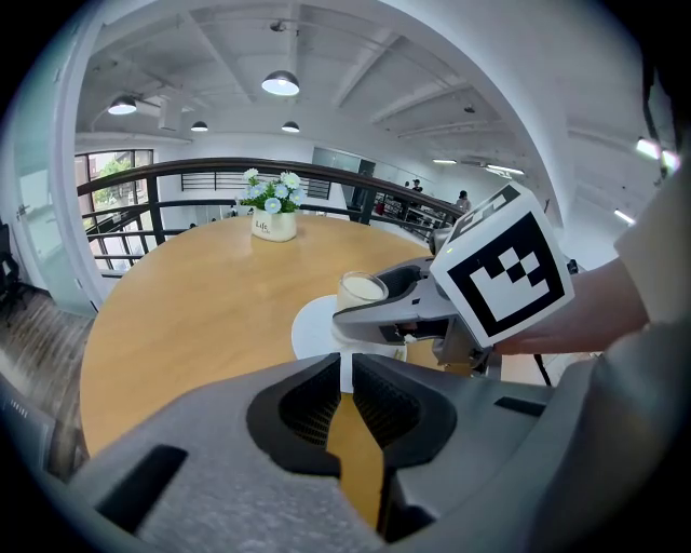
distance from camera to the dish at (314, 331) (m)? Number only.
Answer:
0.205
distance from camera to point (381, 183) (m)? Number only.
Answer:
0.907
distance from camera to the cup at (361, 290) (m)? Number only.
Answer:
0.176
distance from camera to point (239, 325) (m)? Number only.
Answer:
0.186
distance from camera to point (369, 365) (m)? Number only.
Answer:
0.084
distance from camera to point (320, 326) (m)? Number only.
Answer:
0.213
